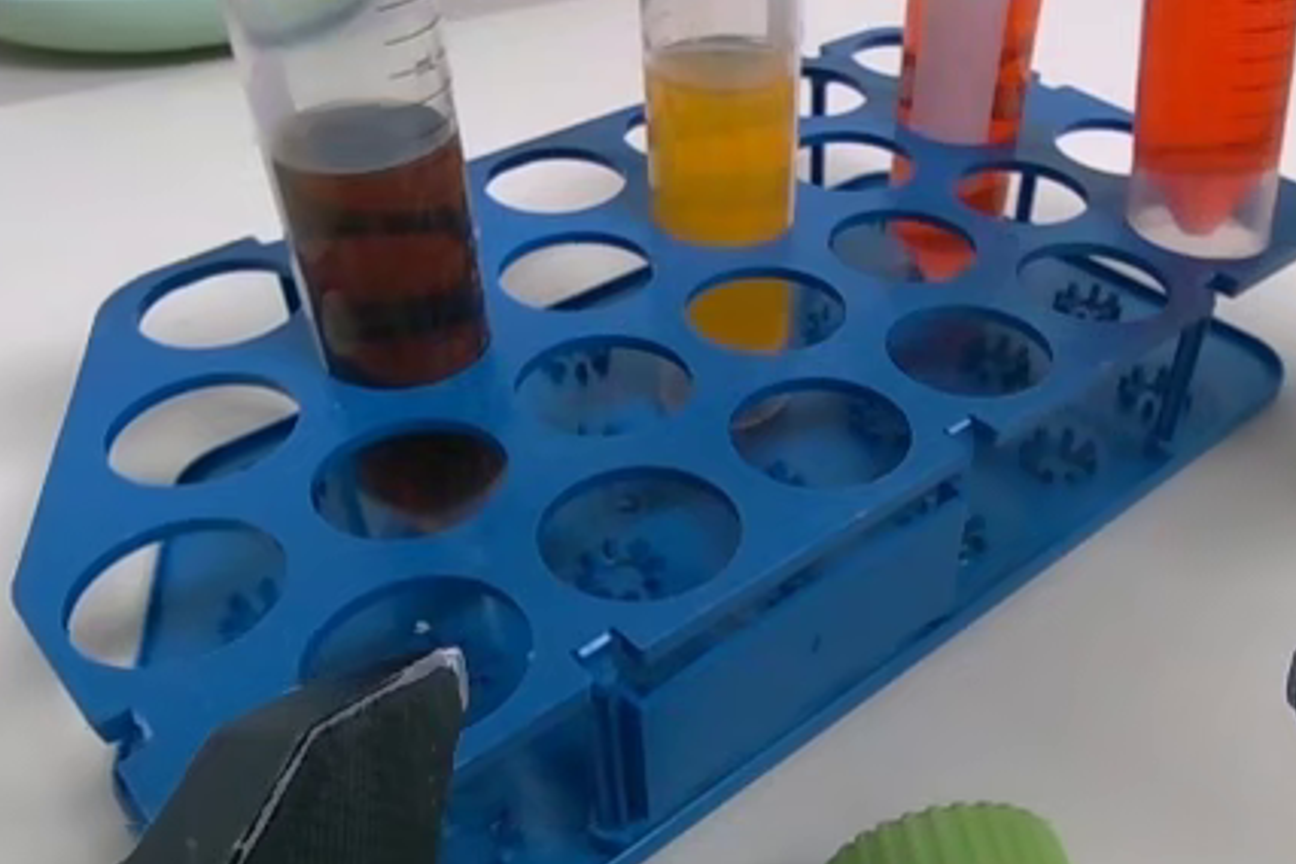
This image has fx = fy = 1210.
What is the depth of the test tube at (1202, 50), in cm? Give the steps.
Physical size ~ 2.6 cm
Opposite edges: (1142, 46), (1294, 58)
Apparent size = sqrt((1294 - 1142)**2 + (58 - 46)**2) = 152 px
Distance from the camera = focal length * physical size / apparent size = 1210 * 2.6 / 152 = 20.7 cm
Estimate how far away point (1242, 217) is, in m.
0.230
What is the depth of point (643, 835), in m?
0.181
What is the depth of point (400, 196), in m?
0.175
